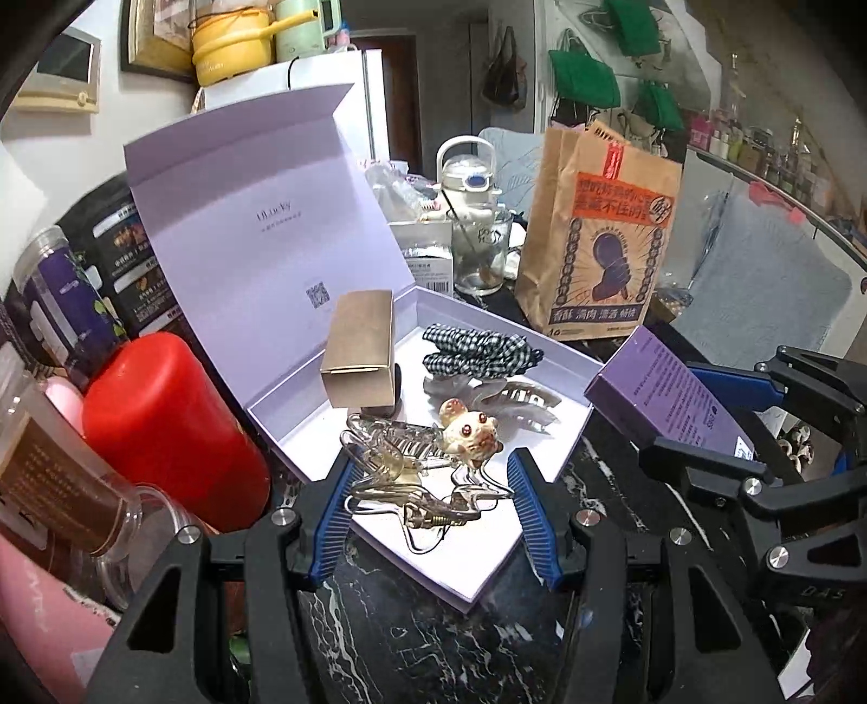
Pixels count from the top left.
Input: If you use the red canister as a reference, is the brown paper bag @ column 588, row 274 on the left or the right in the photo?
Output: right
Input: Find the red canister in the image. Is the lilac gift box @ column 648, row 394 to the right or left of it?
Output: right
Input: Is the lilac gift box @ column 648, row 394 closer to the camera than the checked scrunchie? Answer closer if so, farther if not.
Output: closer
Input: The red canister is the goal; which way does the box lid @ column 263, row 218 move relative to the camera: farther or closer?
Output: closer
Input: Moving the red canister toward the checked scrunchie: is that a move to the left or to the right in this view?
Output: right
